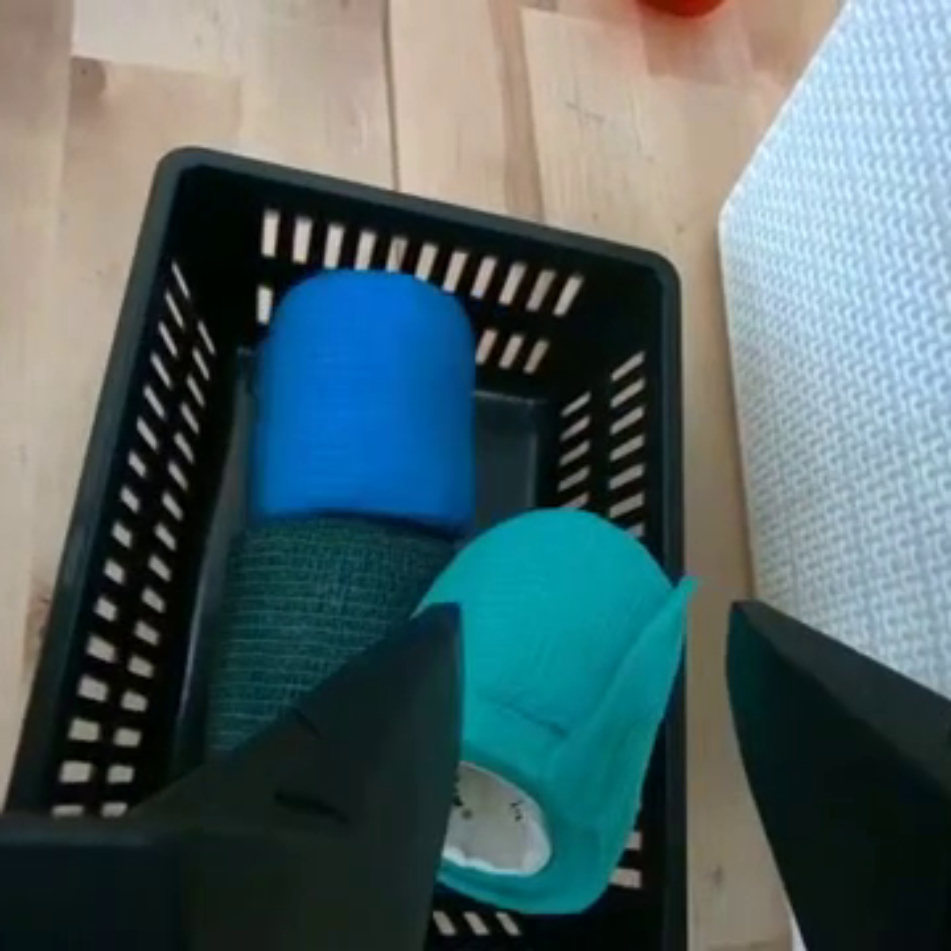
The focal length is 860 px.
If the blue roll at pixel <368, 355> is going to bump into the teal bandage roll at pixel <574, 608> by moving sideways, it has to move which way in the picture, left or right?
right
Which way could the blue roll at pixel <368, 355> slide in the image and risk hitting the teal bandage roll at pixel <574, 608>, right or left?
right
